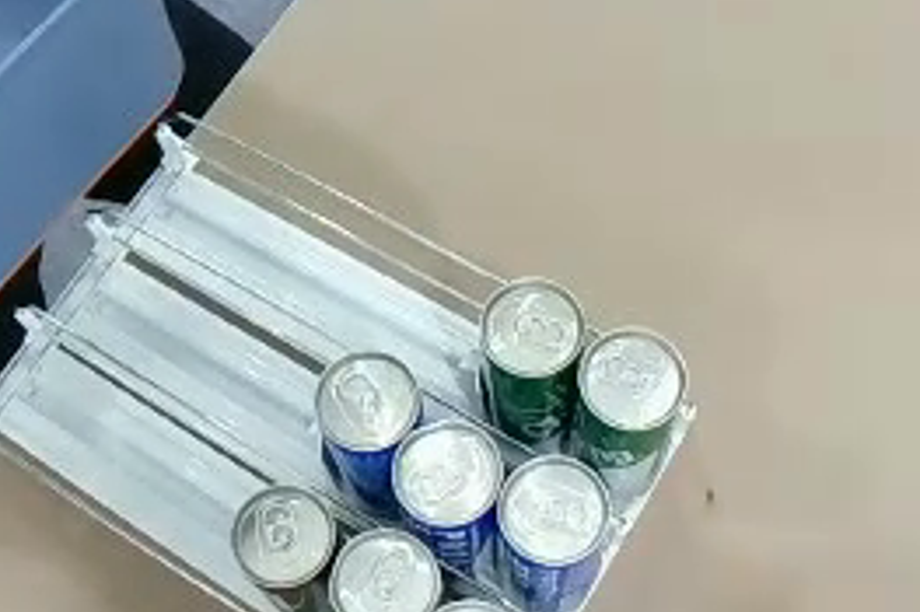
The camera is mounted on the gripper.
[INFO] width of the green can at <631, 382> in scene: 5 centimeters.
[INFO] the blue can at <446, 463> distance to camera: 58 centimeters.
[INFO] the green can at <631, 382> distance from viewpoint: 58 centimeters.
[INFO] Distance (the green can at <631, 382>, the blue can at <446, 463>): 10 centimeters.
